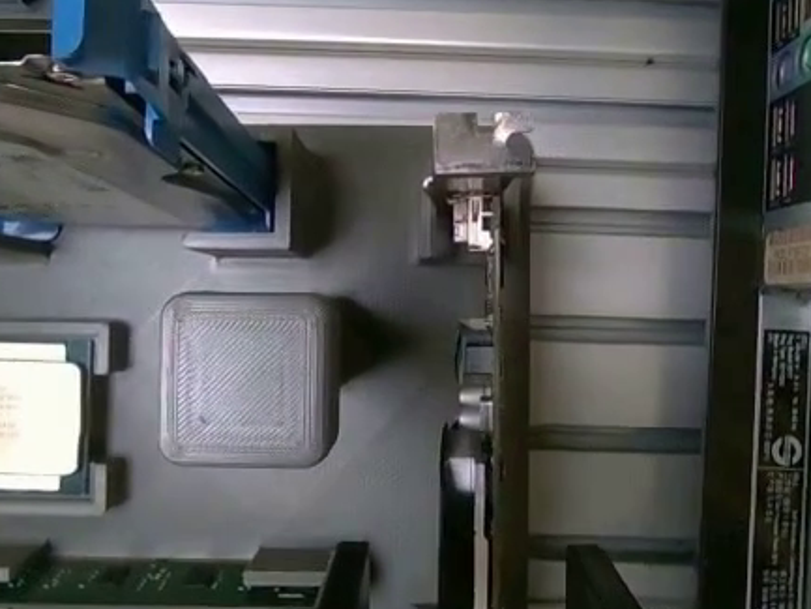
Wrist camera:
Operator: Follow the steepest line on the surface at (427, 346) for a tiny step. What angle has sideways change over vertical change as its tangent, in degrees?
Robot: 89
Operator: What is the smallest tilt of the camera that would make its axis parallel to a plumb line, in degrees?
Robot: 2
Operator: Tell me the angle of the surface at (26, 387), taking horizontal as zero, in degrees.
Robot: 2
